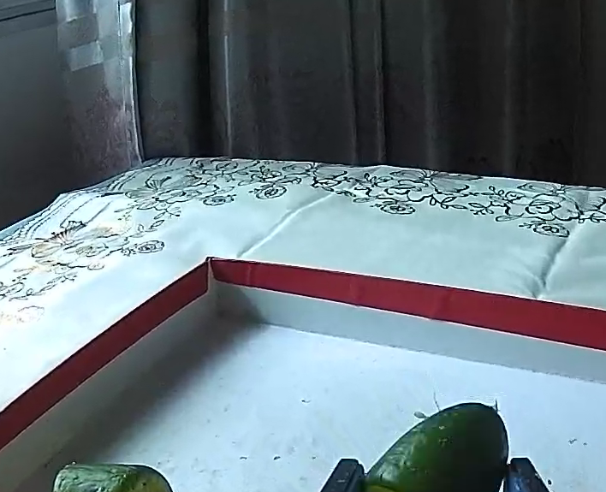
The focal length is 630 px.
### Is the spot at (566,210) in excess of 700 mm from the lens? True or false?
false

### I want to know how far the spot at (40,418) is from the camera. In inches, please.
9.9 in or so.

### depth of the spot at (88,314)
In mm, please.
About 385 mm.

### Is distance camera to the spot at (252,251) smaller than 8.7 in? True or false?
false

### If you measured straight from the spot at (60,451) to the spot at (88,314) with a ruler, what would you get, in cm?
Best guess: 13.7 cm.

